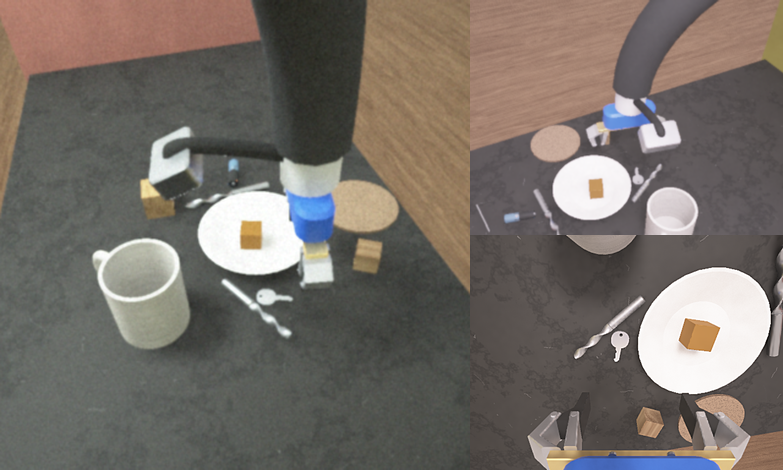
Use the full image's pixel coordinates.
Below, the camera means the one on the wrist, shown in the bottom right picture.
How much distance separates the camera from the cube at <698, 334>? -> 6.4 inches
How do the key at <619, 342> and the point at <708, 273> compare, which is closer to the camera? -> The point at <708, 273>
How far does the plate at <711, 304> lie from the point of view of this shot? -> 7.0 inches
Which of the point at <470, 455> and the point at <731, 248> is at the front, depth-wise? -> The point at <731, 248>
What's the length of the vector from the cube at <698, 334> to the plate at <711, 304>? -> 1.7 inches
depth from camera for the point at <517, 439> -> 10.0 inches
